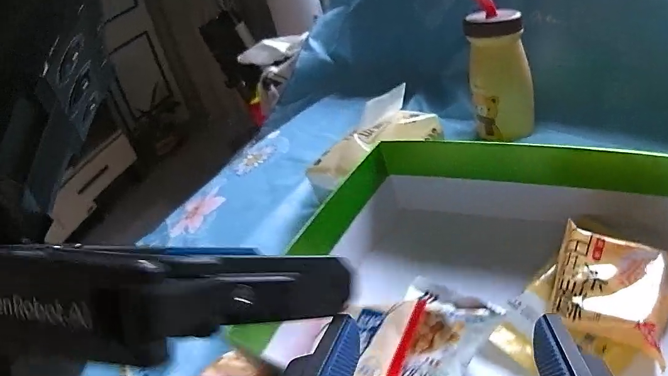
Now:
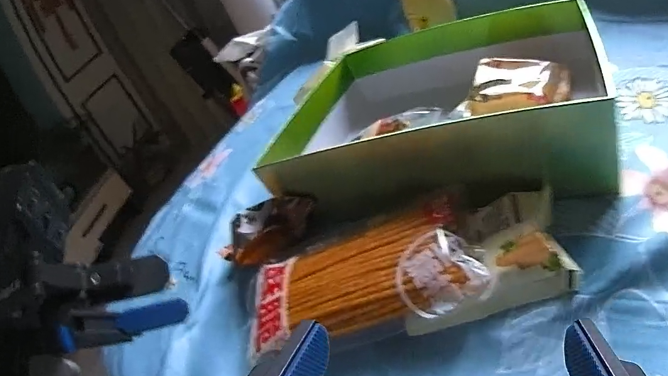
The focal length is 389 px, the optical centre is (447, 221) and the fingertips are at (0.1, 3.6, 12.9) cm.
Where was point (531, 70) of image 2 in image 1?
[640, 271]
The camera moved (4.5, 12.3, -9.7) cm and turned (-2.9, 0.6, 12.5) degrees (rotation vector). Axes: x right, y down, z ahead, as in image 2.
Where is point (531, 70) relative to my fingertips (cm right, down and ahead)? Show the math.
Match in image 1: (640, 271)
Lens distortion: too large to triangulate
Depth ≈ 30.8 cm
Right of the camera ≈ 7.1 cm
Down from the camera ≈ -12.9 cm
From the fingertips = (right, down, depth) − fingertips = (7.1, -12.9, 30.8) − (0.1, 3.6, 12.9) = (7.0, -16.5, 17.9) cm
Would the fingertips close on that exact spot? no
